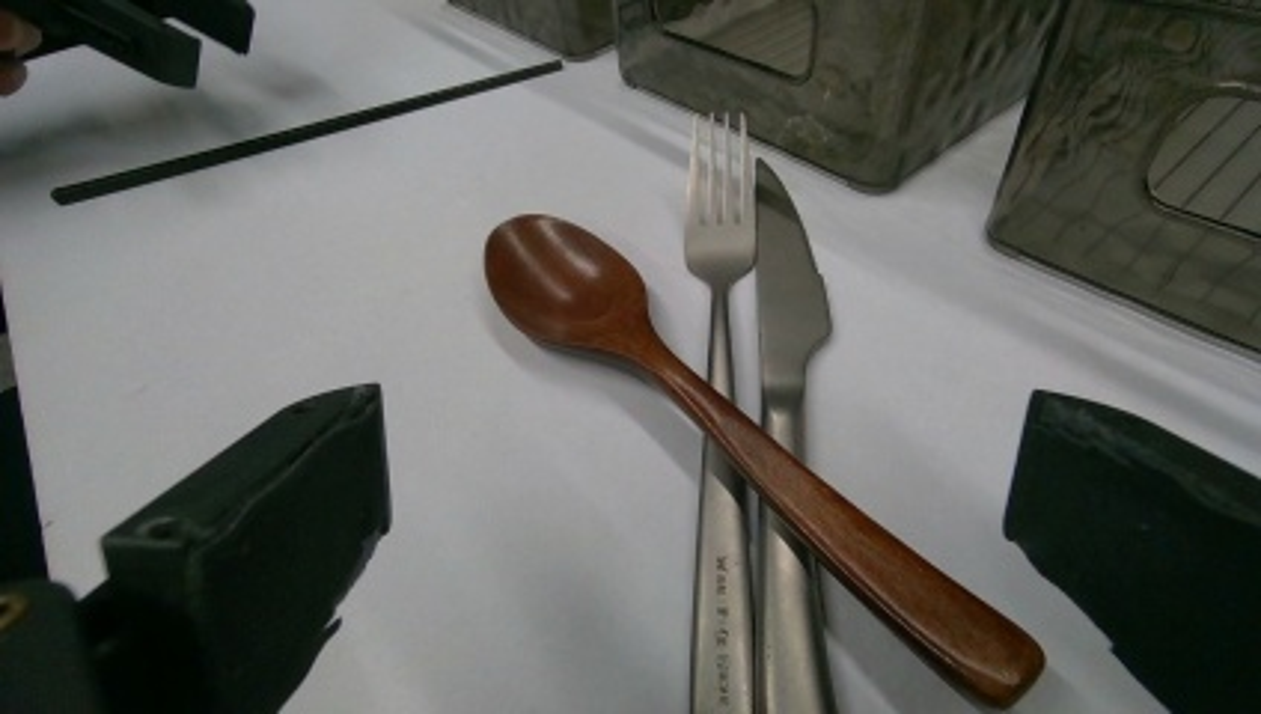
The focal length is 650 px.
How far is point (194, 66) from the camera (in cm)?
27.5
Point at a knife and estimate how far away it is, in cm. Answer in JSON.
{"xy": [795, 319], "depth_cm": 18.7}
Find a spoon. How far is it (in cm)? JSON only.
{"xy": [566, 287], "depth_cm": 18.7}
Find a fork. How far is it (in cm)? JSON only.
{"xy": [721, 233], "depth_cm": 21.9}
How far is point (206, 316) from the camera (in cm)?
22.8
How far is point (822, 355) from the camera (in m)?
0.180
